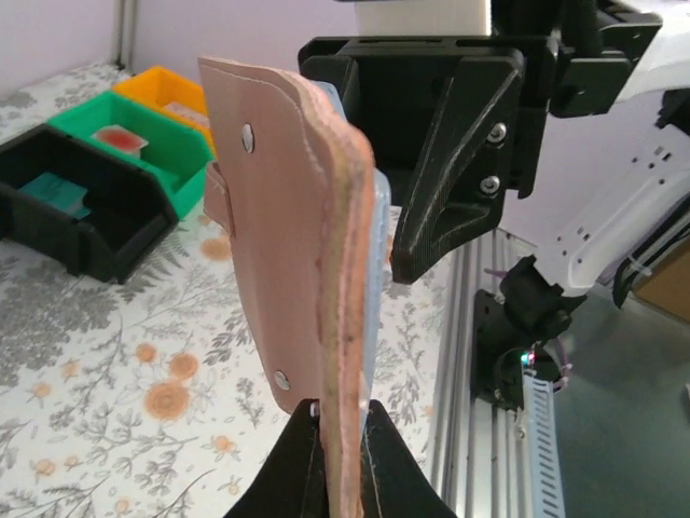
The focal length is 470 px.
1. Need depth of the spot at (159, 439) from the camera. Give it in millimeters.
406 millimeters
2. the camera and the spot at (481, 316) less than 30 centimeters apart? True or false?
false
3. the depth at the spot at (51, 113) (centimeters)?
65.5 centimeters
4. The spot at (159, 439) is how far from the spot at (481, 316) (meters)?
0.461 meters
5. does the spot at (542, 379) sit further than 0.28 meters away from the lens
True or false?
true
